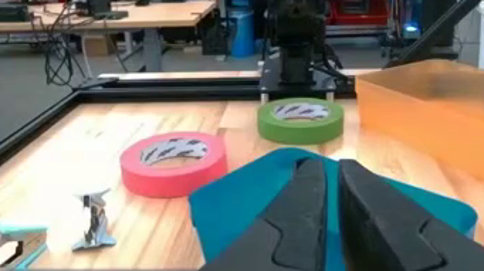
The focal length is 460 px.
Operator: To grab the pink tape near (x=151, y=182), do I steer left or right? Reply in plain English.
Robot: The pink tape near (x=151, y=182) is positioned to the gripper's left.
Operator: Project the fingertip-to-pink tape near (x=151, y=182) vector onto the approach axis: how long is it? Reply in plain English.
Robot: The along-axis distance from the fingertips to the pink tape near (x=151, y=182) works out to 31.8 cm.
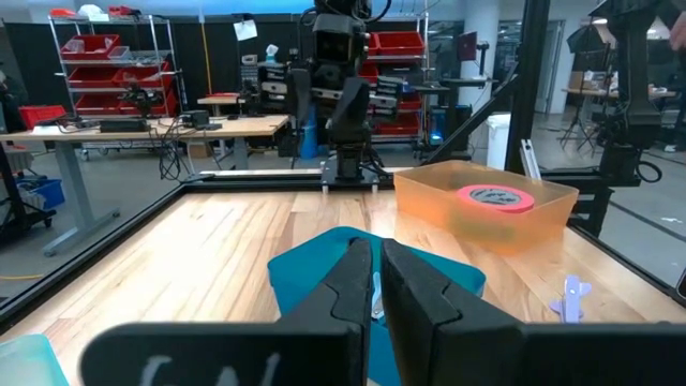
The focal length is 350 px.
Operator: To grab the teal bin near (x=298, y=268), do I steer left or right? Reply in plain English.
Robot: The teal bin near (x=298, y=268) is positioned to the gripper's left.
Operator: Project the fingertip-to-teal bin near (x=298, y=268) vector onto the approach axis: how long is it? Reply in plain English.
Robot: The along-axis distance from the fingertips to the teal bin near (x=298, y=268) works out to 22.8 cm.
